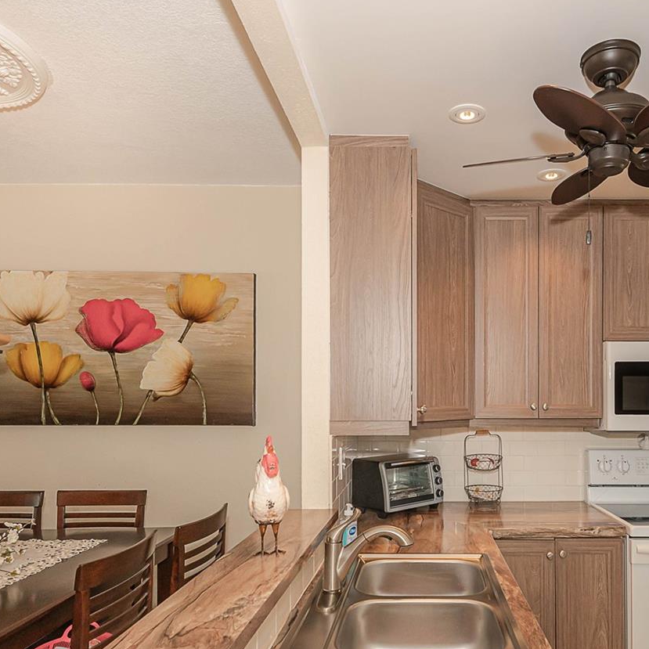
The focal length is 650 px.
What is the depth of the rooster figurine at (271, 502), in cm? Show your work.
Edges: (264, 441), (264, 554)
Actual size ≈ 31.3 cm
Size in the image = 554 − 441 = 113 px
Distance = focal length × actual size ÷ size in the image = 650 × 31.3 ÷ 113 = 180.0 cm
